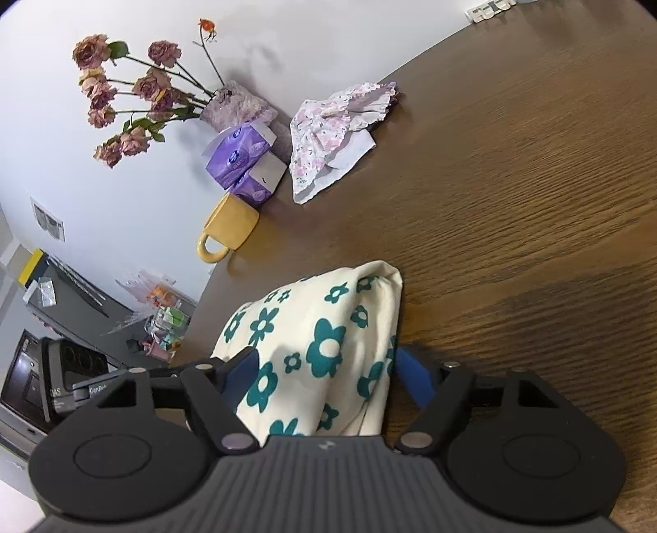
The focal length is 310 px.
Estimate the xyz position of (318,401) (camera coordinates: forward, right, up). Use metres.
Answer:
(0.127, -0.004, -0.054)

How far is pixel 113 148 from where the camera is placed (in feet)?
1.945

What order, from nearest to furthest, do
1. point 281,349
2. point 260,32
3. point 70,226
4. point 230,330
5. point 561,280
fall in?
point 561,280 < point 281,349 < point 230,330 < point 260,32 < point 70,226

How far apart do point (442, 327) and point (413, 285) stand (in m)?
0.041

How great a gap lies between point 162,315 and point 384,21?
1816 millimetres

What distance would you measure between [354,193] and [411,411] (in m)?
0.254

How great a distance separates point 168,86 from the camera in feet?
1.598

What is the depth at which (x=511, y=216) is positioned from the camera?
158mm

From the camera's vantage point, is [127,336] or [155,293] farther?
[127,336]

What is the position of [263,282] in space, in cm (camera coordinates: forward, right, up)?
(38.9, -8.4, -0.6)

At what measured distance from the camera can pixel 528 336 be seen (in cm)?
11.7

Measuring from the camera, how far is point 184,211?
1.115 metres

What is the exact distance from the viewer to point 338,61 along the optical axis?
55.4 cm

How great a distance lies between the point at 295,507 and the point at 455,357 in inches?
4.93

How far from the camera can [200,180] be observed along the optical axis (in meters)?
0.954

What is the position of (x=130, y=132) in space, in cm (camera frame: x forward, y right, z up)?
(52.7, -44.4, 32.7)

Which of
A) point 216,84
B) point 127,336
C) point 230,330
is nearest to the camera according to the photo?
point 230,330

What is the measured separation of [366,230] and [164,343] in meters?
2.044

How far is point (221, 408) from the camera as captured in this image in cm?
6.7

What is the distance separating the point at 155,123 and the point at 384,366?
72.8cm

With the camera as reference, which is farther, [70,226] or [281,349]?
[70,226]

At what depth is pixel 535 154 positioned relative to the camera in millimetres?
162

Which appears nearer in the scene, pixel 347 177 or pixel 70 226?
pixel 347 177
